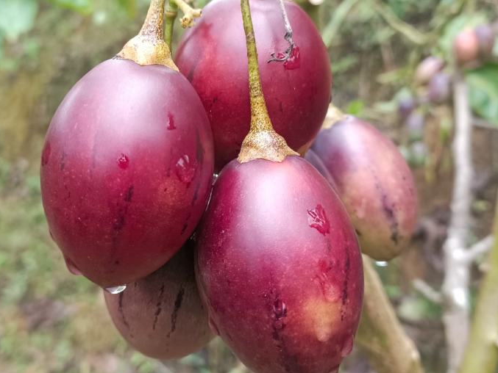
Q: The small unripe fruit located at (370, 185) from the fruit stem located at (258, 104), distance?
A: ~7.7 centimetres
